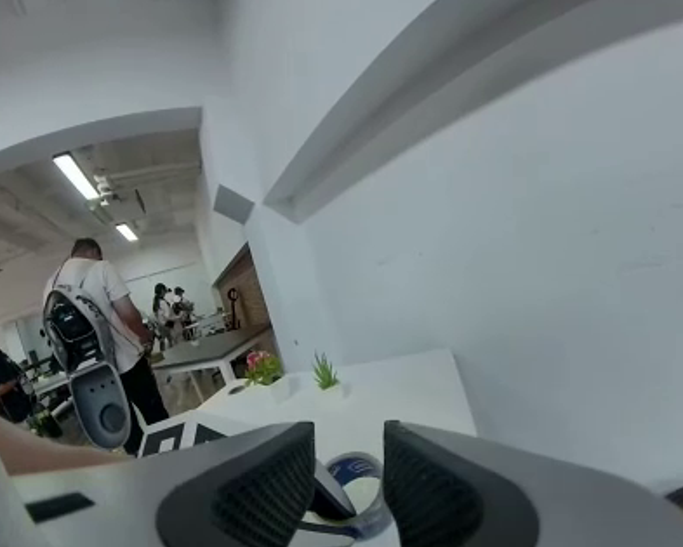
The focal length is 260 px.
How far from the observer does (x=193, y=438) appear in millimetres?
126

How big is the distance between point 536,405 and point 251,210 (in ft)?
4.74

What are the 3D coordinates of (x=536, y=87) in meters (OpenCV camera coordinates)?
(0.348, -0.347, 0.364)

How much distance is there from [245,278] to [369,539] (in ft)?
9.98

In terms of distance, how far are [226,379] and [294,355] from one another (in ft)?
1.65

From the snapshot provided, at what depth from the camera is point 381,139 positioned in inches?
28.39

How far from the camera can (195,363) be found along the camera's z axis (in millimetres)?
1499

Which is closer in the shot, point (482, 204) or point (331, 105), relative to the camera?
point (482, 204)

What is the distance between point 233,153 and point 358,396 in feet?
4.16

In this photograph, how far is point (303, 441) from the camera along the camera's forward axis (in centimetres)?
9.2

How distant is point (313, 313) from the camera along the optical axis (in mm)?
1319

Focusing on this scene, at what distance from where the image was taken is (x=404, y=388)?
56.5 centimetres

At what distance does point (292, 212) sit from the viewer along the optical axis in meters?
1.33

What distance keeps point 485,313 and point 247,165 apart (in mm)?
1245

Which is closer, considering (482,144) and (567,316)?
(567,316)

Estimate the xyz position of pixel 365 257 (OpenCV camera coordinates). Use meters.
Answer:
(0.086, -0.056, 0.927)

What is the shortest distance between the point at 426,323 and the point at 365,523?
61.6 cm

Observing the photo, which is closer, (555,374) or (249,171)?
(555,374)

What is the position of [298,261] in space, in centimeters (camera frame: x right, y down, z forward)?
(-21.8, -6.2, 131.8)

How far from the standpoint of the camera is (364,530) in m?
0.18

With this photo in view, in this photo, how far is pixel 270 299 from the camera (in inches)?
57.53

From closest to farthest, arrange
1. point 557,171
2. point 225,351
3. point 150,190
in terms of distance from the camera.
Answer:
point 557,171 → point 225,351 → point 150,190

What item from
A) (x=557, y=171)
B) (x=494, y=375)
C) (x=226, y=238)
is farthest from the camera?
(x=226, y=238)
